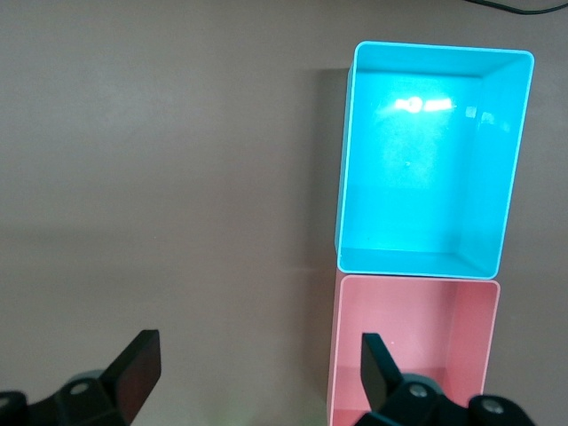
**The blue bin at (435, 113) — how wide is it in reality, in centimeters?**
24.3 cm.

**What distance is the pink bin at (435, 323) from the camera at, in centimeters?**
62.2 cm.

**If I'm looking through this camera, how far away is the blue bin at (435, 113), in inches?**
22.2 in.

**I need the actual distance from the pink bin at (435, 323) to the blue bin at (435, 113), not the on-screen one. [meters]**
0.372 m.

